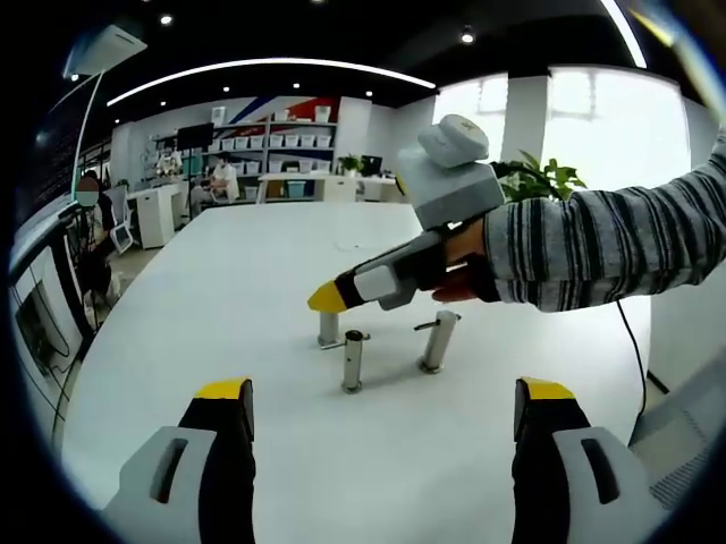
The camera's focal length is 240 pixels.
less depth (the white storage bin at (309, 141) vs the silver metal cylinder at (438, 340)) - the silver metal cylinder
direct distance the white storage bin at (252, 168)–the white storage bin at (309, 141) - 1312 millimeters
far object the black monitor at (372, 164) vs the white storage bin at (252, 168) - the white storage bin
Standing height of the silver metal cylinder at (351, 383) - 62 millimeters
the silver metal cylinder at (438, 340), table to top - 64 millimeters
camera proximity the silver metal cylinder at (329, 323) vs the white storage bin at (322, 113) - the silver metal cylinder
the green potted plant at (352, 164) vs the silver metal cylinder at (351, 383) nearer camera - the silver metal cylinder
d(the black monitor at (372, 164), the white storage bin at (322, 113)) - 2174 millimeters
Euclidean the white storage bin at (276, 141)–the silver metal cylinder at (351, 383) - 5243 millimeters
